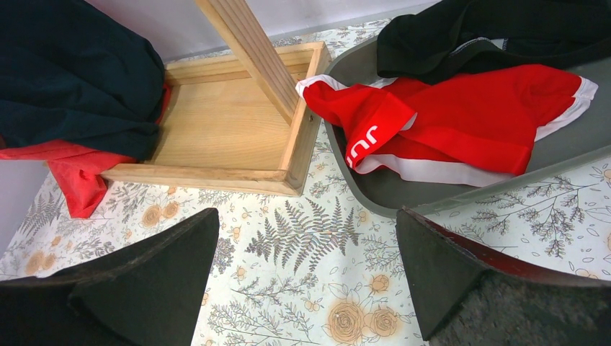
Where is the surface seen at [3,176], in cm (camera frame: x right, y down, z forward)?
(-65.1, 0.0, 66.1)

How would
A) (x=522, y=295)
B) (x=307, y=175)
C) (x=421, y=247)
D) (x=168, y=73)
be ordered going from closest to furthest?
1. (x=522, y=295)
2. (x=421, y=247)
3. (x=307, y=175)
4. (x=168, y=73)

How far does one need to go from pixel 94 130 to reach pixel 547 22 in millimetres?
627

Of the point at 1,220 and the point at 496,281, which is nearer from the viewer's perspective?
the point at 496,281

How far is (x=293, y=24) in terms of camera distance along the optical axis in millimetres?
614

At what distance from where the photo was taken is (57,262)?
1.852 feet

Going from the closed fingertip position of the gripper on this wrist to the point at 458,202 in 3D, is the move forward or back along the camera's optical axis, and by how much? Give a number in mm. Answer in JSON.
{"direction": "forward", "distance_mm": 152}

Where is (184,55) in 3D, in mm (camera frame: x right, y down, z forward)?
(-299, -291, 748)

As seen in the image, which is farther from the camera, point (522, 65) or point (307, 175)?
point (307, 175)

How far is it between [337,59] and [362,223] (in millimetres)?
225

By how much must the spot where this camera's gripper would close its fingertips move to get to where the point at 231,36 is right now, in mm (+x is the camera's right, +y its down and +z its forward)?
(-76, -158, 163)

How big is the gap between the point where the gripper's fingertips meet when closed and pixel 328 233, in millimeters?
253

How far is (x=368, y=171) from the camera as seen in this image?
33.2 cm

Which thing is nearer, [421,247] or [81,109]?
[421,247]

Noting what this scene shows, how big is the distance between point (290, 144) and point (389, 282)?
0.20 meters

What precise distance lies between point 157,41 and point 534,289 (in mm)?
834

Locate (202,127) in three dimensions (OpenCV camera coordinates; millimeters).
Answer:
(-193, -90, 567)

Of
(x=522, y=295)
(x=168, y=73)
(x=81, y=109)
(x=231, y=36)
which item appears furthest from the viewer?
(x=168, y=73)

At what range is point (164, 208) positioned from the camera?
521 millimetres

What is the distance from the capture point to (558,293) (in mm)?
52

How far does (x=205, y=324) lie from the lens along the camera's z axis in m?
0.41

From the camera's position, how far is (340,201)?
40.8cm

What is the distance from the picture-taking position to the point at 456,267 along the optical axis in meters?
0.09

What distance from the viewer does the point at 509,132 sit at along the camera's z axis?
1.086 ft

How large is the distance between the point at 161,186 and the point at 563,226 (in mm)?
566

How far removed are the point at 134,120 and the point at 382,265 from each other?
18.59 inches

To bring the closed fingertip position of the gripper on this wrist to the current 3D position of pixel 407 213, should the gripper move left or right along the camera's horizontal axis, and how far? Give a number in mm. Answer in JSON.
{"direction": "right", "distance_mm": 43}
